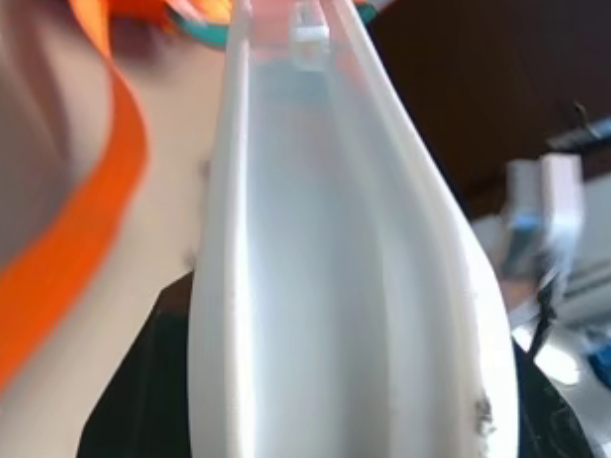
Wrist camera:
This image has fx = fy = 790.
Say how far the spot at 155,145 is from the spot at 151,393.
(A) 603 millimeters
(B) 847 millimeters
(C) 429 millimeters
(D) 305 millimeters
D
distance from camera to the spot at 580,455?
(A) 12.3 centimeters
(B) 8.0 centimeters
B
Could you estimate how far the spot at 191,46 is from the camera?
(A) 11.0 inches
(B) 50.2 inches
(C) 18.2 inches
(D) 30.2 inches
C
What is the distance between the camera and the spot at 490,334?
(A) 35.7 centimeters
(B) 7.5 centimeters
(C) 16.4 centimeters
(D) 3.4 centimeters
B
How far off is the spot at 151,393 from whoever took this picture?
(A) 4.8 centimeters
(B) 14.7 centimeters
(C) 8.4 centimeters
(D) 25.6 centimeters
C
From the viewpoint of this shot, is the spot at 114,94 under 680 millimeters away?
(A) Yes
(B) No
A
